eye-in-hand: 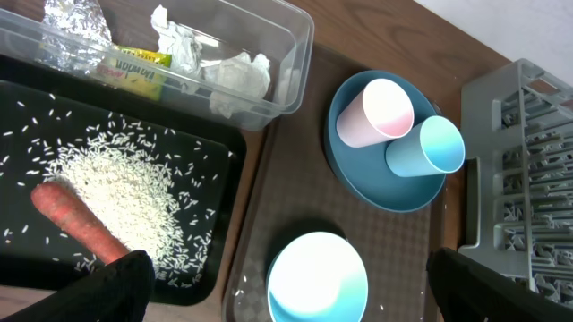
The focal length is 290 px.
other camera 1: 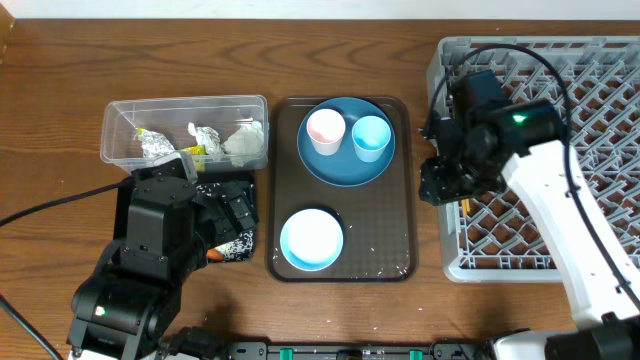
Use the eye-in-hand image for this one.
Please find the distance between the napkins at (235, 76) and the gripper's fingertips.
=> 29.0 cm
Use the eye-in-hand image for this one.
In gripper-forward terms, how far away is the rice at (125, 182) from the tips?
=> 19.3 cm
